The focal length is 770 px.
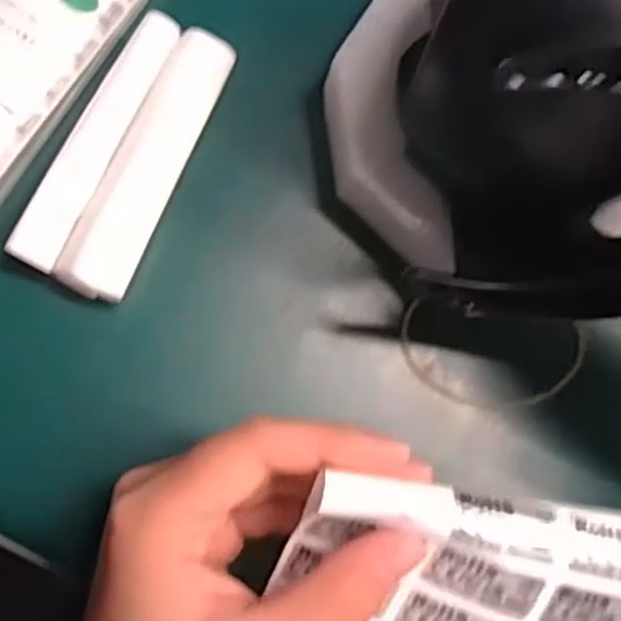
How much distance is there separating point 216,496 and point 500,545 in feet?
0.257

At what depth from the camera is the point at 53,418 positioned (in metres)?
0.284

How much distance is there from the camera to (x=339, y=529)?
0.228 m

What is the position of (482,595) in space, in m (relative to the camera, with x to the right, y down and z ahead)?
(0.046, 0.078, 0.234)

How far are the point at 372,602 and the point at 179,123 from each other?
6.89 inches

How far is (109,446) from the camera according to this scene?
0.937 feet

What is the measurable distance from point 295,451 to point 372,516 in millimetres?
26

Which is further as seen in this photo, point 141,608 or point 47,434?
point 47,434

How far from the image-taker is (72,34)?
286 millimetres

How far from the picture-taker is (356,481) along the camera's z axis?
0.218m

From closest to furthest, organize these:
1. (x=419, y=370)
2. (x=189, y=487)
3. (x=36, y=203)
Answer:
(x=189, y=487), (x=36, y=203), (x=419, y=370)

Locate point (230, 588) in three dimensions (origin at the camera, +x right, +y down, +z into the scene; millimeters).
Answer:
(-23, 76, 223)

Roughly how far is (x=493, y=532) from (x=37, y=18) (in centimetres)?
23.6

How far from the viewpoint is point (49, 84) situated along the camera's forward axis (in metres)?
0.287

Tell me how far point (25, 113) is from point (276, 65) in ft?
0.337

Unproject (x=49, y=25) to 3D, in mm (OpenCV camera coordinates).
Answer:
(-102, -111, 279)

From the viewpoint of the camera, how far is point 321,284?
1.004ft

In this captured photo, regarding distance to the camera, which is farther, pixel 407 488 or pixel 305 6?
pixel 305 6

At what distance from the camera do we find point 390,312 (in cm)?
30.5

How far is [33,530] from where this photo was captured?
276mm

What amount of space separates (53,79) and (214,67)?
0.214 ft

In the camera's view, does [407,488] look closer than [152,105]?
Yes

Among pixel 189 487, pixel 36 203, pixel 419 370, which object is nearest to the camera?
pixel 189 487
